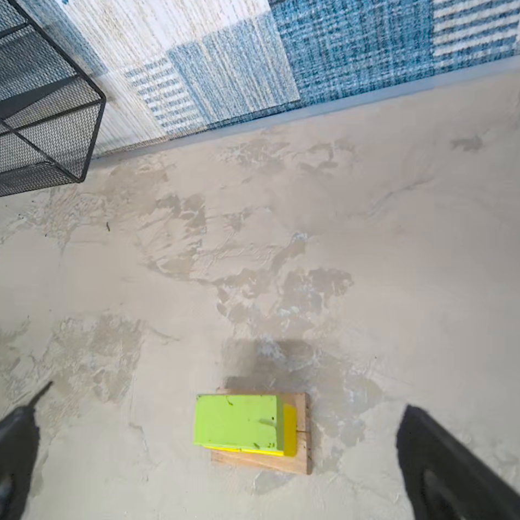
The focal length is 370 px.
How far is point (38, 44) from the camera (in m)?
0.427
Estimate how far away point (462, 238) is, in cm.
29.0
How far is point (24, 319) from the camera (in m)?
0.483
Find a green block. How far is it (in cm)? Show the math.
Position in the image: (236, 421)
Edge pixels: (195, 419), (283, 424)
Size in the image = √((283 − 195)² + (424 − 419)²) = 88 px
Actual size ≈ 6.1 cm
Depth = focal length × actual size / size in the image = 370 × 6.1 / 88 = 25.6 cm
